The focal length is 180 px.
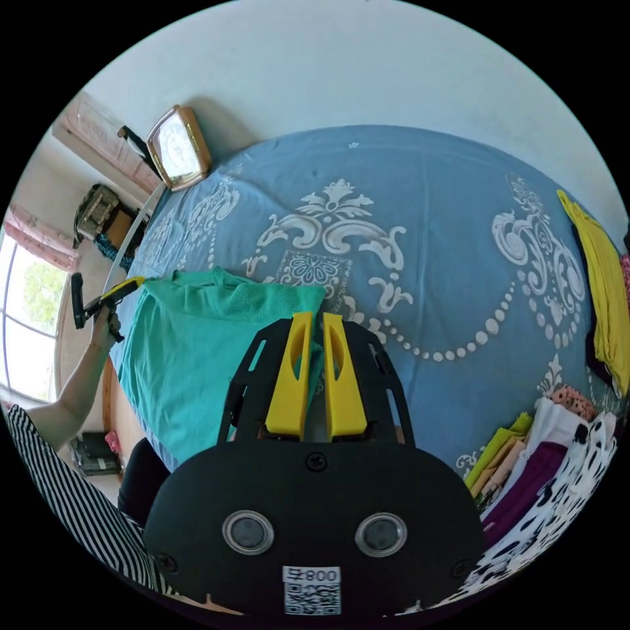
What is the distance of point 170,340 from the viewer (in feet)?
1.04

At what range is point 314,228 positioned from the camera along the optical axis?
0.922ft

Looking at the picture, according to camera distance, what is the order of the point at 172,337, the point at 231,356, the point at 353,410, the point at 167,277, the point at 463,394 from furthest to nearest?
the point at 167,277 → the point at 172,337 → the point at 231,356 → the point at 463,394 → the point at 353,410

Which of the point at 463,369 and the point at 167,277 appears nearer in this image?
the point at 463,369

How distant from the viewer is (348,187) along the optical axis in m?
0.28

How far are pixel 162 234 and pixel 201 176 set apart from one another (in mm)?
282

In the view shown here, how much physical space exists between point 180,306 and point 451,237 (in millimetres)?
514

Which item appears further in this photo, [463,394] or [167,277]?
[167,277]

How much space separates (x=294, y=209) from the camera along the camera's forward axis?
0.31 meters

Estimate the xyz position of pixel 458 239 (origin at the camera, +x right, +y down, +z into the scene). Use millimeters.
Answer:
(203, -114, 201)

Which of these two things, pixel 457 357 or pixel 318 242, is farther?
pixel 318 242

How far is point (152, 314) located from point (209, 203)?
1.197 feet

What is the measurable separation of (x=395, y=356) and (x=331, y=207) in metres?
0.26

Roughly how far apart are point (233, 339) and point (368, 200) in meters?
0.31

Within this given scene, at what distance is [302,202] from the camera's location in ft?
1.00

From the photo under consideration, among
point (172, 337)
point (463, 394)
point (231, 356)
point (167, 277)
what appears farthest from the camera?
point (167, 277)

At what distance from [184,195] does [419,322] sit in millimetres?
957

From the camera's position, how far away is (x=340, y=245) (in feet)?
0.85

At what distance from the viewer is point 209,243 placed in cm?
37.9

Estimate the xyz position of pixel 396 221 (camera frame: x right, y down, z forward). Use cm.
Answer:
(11.9, -14.6, 23.9)

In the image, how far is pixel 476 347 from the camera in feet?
0.55

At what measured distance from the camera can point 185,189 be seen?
0.59 metres

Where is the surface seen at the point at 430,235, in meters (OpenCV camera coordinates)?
(0.162, -0.118, 0.217)
